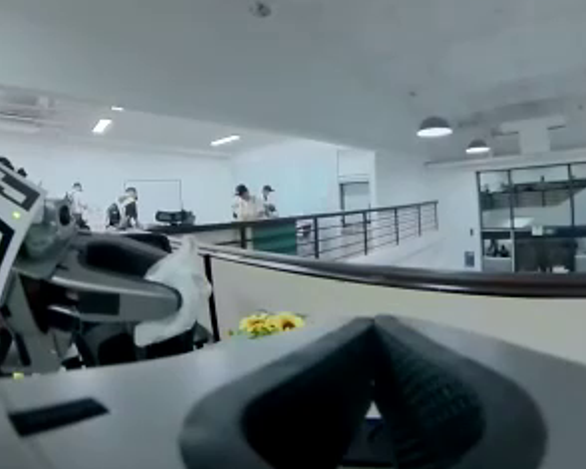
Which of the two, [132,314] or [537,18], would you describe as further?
[537,18]

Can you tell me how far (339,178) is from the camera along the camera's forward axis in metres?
6.18

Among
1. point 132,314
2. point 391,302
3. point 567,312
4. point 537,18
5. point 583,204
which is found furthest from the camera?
point 583,204

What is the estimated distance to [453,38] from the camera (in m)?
3.13

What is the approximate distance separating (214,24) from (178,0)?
0.47 m

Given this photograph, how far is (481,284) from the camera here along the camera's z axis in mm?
670

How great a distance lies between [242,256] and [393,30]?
3.58 m

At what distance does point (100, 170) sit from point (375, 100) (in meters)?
6.01

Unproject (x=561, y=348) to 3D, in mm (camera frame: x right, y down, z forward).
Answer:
(590, 307, 530)

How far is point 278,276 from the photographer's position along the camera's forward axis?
3.948 feet

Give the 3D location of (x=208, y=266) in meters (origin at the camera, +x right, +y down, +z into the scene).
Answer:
(-0.425, 0.164, 1.583)

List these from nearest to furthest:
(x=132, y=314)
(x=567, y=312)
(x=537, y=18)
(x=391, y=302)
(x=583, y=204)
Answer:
(x=132, y=314), (x=567, y=312), (x=391, y=302), (x=537, y=18), (x=583, y=204)

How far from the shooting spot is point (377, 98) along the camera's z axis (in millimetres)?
4845

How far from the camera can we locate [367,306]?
2.999 feet

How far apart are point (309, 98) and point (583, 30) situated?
416.5cm

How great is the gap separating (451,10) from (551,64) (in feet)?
7.76

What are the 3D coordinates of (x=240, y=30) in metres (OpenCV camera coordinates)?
(-0.740, -2.312, 3.094)

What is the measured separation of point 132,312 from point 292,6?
148.90 inches

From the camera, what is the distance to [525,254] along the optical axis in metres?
6.00

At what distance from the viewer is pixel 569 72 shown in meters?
3.24

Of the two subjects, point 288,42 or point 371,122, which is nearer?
point 288,42

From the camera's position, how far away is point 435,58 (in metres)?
3.68
